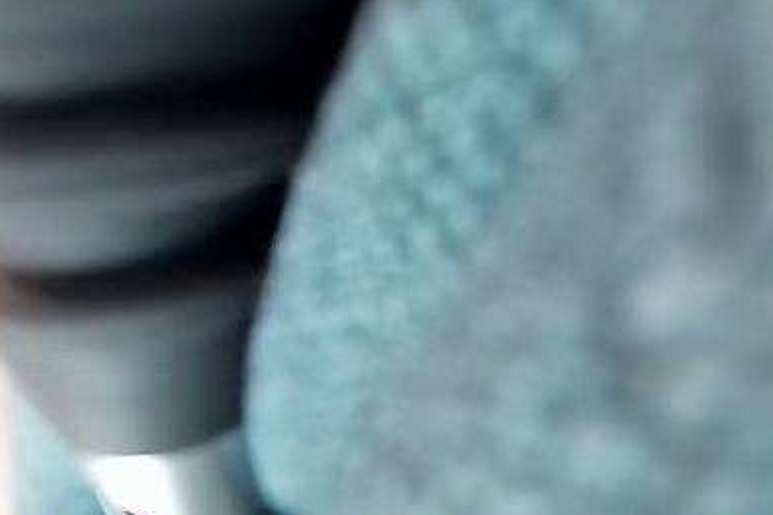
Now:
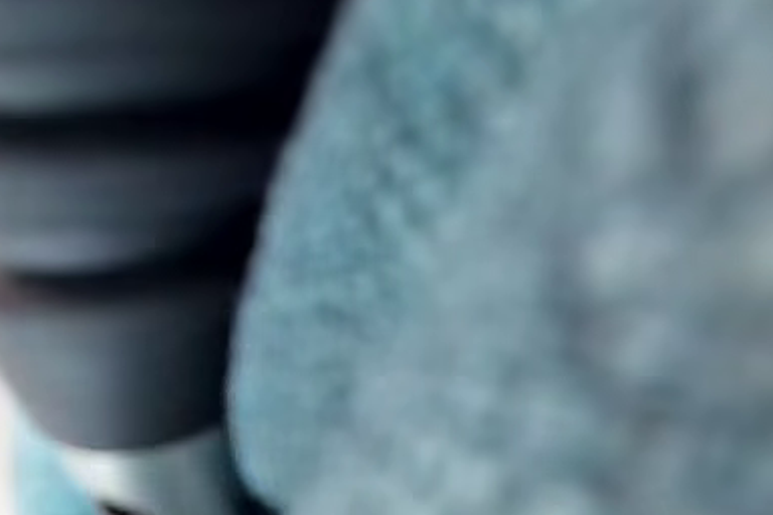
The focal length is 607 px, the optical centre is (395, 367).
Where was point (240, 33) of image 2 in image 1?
on the gripper
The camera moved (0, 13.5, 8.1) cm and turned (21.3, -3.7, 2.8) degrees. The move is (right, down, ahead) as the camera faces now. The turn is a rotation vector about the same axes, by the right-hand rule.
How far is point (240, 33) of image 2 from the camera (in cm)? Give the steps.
Match in image 1: it moves with the camera, so can't triangulate
Estimated depth ≈ 5.1 cm
